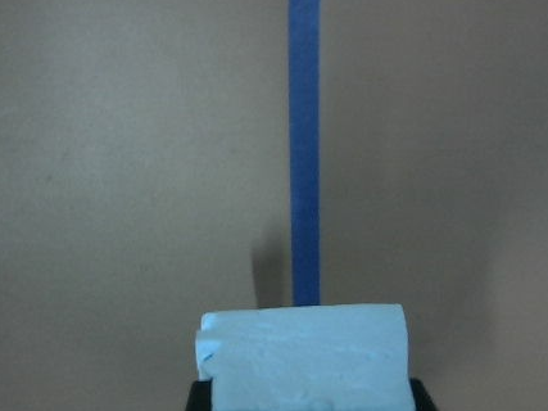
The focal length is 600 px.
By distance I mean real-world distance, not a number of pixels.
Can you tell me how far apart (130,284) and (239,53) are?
0.308 feet

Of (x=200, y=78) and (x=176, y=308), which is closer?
(x=200, y=78)

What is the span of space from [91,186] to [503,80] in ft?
0.47

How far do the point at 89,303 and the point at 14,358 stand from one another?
0.04 m

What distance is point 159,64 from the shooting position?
0.641ft

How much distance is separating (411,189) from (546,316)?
71 mm

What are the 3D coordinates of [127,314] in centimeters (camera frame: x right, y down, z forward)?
(-5.5, 4.1, 22.6)

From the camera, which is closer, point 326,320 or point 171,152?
point 326,320

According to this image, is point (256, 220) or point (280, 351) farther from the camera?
point (256, 220)

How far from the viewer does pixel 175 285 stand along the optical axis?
0.22 metres

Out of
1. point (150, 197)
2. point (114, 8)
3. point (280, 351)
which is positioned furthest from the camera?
point (150, 197)

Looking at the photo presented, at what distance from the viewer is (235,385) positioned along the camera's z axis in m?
0.16

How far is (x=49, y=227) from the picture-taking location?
0.21 meters

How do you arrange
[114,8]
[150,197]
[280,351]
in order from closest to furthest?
[280,351]
[114,8]
[150,197]

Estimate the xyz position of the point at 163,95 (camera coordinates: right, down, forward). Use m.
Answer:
(-0.037, -0.037, 0.199)

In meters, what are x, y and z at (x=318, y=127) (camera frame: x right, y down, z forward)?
(0.015, -0.026, 0.200)

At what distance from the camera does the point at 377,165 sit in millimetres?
204

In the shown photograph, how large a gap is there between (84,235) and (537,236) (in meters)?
0.16

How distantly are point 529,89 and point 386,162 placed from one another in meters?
0.05

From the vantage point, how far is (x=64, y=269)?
22.1 centimetres

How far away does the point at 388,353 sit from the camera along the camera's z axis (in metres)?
0.17

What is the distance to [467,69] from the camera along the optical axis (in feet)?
0.63

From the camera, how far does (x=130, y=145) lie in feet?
0.67
